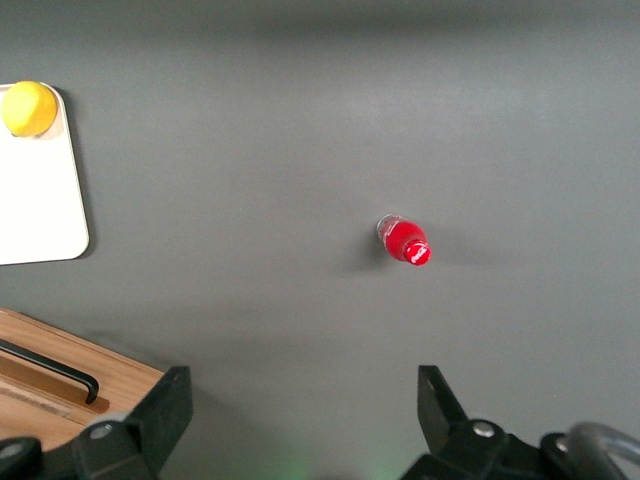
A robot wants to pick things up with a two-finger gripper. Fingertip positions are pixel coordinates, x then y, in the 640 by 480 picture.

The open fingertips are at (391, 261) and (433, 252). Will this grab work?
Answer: Yes

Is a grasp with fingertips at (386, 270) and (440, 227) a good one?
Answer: Yes

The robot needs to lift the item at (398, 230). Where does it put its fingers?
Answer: [[402, 274], [422, 219]]

